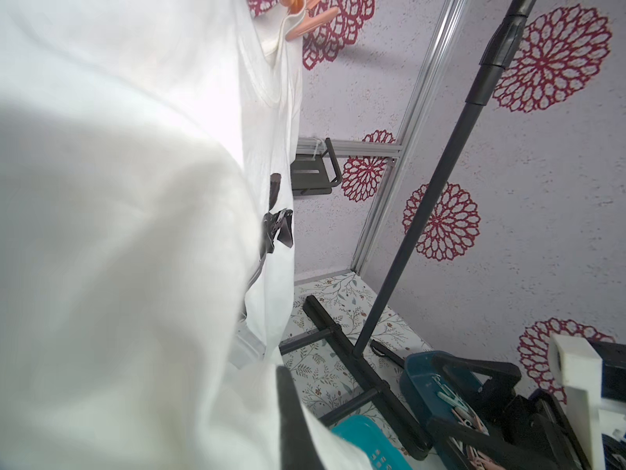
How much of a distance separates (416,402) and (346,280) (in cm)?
38.8

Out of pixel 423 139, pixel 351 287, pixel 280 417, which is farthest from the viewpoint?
pixel 351 287

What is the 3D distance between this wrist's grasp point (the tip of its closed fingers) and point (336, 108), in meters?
0.65

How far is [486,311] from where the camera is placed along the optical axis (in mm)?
724

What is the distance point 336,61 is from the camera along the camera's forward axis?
1.919ft

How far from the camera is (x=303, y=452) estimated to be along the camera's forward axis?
2.32 inches

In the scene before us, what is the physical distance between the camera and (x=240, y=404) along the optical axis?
6.7cm

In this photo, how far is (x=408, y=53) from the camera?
686mm

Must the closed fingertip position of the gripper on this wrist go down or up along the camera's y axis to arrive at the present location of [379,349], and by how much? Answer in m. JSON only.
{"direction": "down", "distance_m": 0.225}

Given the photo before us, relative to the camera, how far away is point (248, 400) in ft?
0.25

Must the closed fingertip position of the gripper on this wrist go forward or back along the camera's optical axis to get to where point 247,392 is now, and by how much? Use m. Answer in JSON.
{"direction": "back", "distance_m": 0.024}

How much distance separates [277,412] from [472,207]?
769 mm

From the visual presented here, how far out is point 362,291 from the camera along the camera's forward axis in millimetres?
886

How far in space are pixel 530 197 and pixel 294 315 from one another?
0.59 m

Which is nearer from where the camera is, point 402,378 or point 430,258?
point 402,378

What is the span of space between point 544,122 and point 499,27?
0.33 m

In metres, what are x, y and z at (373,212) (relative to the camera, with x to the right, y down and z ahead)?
(0.194, -0.073, 0.922)

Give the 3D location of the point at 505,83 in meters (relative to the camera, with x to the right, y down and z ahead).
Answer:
(0.410, -0.307, 0.632)

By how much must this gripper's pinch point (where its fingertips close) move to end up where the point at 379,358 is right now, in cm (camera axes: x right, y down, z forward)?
(17.4, 24.1, 59.6)

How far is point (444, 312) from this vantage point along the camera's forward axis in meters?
0.82

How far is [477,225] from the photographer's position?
2.343ft

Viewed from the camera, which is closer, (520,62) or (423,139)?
(520,62)

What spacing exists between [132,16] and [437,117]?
830 millimetres

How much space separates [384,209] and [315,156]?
0.37 metres

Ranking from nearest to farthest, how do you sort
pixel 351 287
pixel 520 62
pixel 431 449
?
pixel 431 449 < pixel 520 62 < pixel 351 287

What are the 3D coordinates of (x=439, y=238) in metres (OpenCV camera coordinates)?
(0.347, 0.008, 0.797)

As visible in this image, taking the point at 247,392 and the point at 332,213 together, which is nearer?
the point at 247,392
